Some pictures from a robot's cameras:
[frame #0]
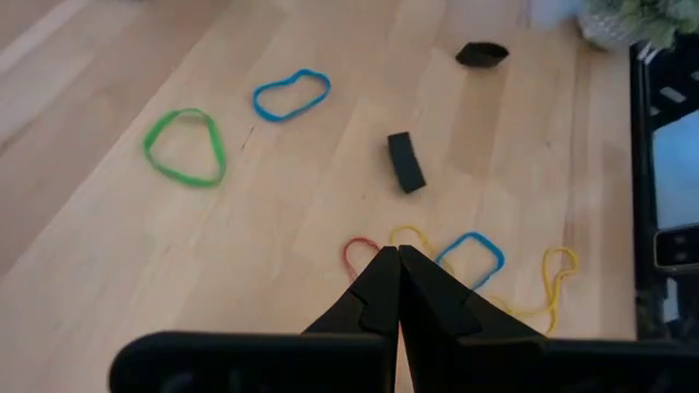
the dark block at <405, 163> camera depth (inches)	11.5
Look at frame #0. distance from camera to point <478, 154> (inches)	13.6
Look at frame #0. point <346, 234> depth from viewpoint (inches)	10.7
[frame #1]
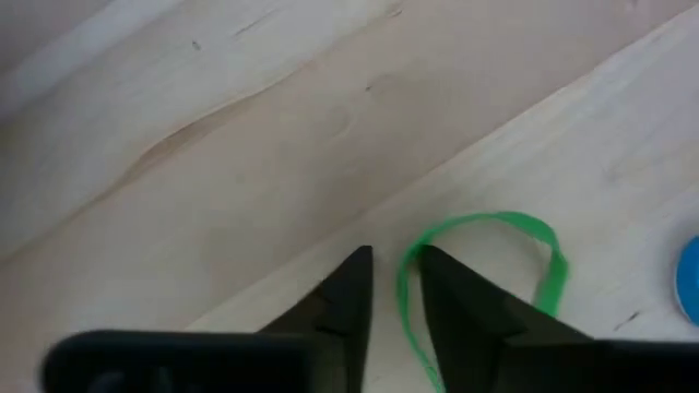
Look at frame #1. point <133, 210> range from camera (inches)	4.0
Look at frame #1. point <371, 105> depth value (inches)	4.0
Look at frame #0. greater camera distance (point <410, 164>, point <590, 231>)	point <590, 231>
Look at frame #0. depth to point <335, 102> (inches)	12.3
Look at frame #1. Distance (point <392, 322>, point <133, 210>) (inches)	3.3
